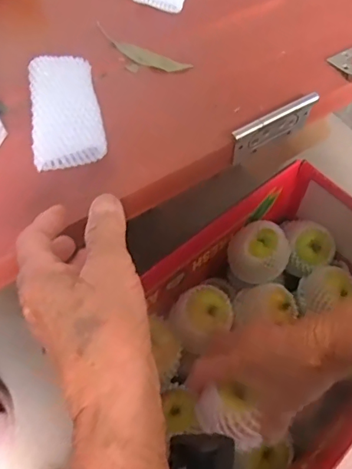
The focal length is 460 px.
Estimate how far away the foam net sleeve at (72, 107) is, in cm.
41.1
